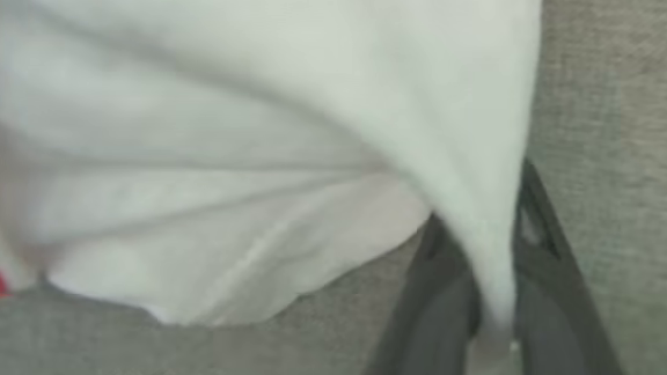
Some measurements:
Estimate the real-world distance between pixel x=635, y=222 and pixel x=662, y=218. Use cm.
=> 0.5
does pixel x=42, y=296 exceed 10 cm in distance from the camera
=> Yes
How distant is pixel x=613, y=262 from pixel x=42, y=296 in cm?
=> 12.6
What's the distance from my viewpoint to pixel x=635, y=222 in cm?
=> 9.2
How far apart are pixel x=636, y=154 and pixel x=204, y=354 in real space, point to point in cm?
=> 9.7
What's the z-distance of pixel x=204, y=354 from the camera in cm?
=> 13.3
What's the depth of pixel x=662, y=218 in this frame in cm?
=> 9.1
